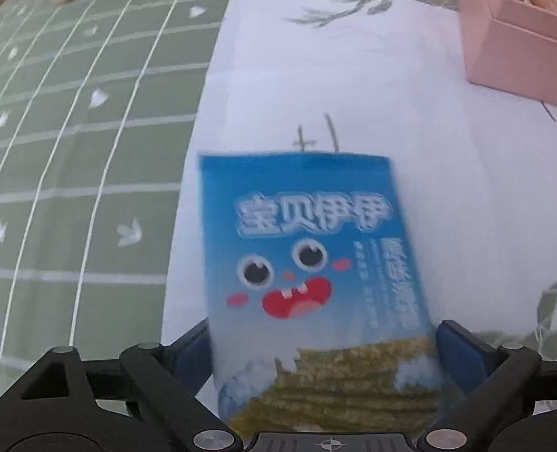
Guess how far the spot at [53, 294] is from the lens. A rough figure will do. Reply in plain English.
Answer: The distance from the camera to the spot at [53, 294] is 7 inches.
Depth reading at the spot at [361, 293]? A rough figure will do. Reply in plain English.
Answer: In this image, the depth of the spot at [361, 293] is roughly 5 inches.
Is the spot at [143, 316] in excess of 4.1 inches from the lens?
Answer: yes
If I'm looking through this camera, how far away is the spot at [194, 266]? A rough figure will do. Reply in plain English.
Answer: The spot at [194, 266] is at a depth of 7 inches.
